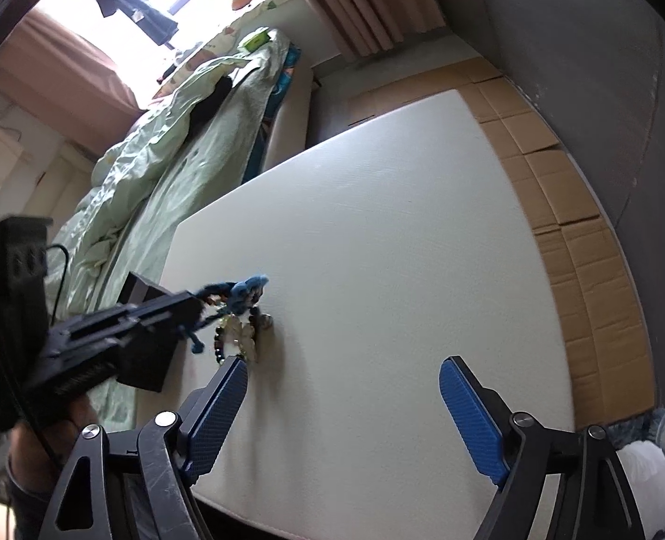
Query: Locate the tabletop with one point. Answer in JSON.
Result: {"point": [383, 266]}
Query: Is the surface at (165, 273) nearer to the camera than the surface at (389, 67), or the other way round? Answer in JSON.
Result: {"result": "surface at (165, 273)"}
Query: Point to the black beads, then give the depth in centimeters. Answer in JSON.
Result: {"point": [219, 336], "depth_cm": 24.5}
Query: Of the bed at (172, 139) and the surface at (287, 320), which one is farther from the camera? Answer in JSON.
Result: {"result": "bed at (172, 139)"}
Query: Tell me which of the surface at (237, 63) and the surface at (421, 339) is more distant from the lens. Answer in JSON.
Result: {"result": "surface at (237, 63)"}
